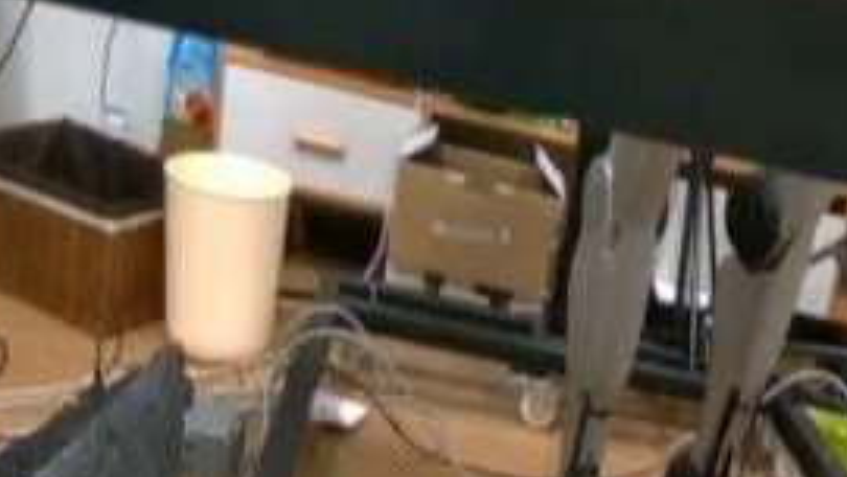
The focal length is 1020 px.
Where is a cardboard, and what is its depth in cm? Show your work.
Pixel: (475, 214)
Edges: (395, 204), (552, 236)
Size in the image = √((552 - 395)² + (236 - 204)²) = 160 px
Actual size ≈ 33.8 cm
Distance from the camera = focal length · actual size / size in the image = 1020 · 33.8 / 160 = 215.5 cm
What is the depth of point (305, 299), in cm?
225.0
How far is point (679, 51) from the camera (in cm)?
26.8
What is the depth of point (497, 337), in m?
2.063
